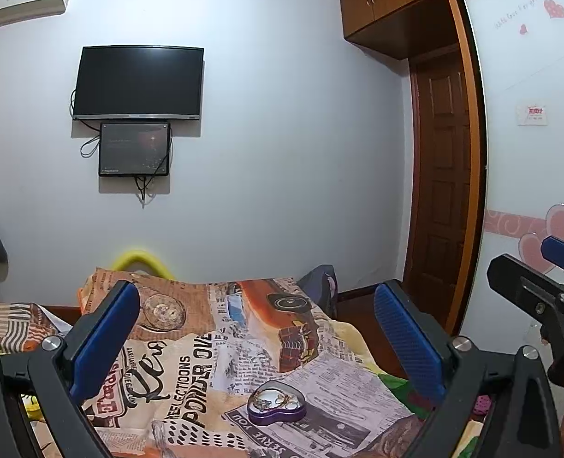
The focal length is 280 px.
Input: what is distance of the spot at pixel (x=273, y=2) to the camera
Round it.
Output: approximately 60 inches
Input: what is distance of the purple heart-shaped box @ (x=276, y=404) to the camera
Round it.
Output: approximately 17 inches
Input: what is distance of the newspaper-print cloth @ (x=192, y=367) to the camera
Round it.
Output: approximately 21 inches
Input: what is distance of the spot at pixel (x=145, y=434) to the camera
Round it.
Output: approximately 12 inches
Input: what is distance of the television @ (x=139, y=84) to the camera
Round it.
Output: approximately 49 inches
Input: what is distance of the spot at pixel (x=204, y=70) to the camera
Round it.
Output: approximately 57 inches
